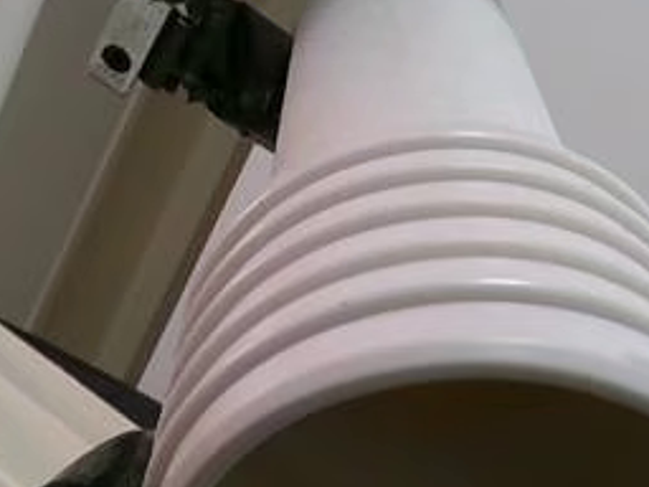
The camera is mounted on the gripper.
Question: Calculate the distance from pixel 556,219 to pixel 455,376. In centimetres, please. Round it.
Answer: 2 cm

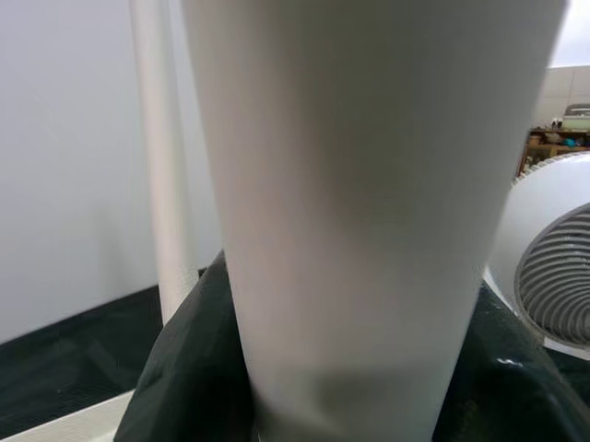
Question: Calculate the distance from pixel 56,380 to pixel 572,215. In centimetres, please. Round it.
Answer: 66 cm

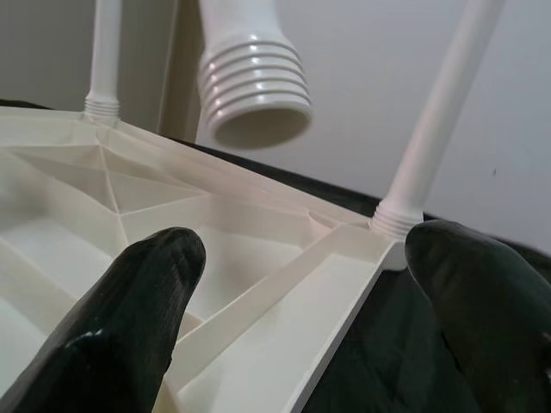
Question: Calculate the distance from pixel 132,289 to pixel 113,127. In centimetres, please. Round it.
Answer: 48 cm

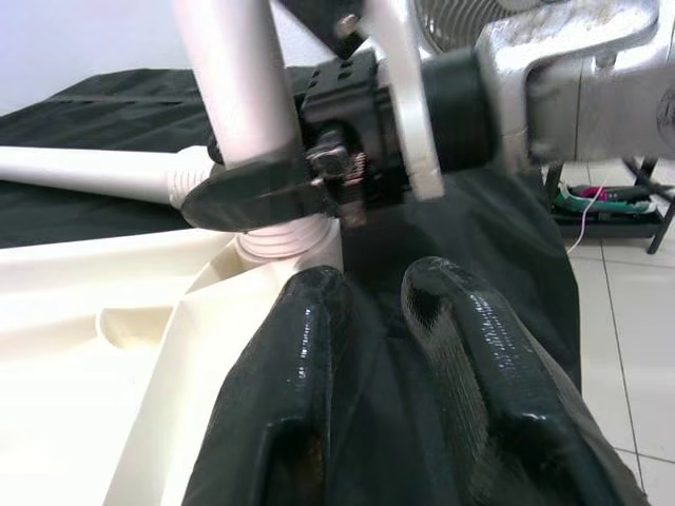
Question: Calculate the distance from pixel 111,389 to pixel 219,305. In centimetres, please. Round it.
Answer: 6 cm

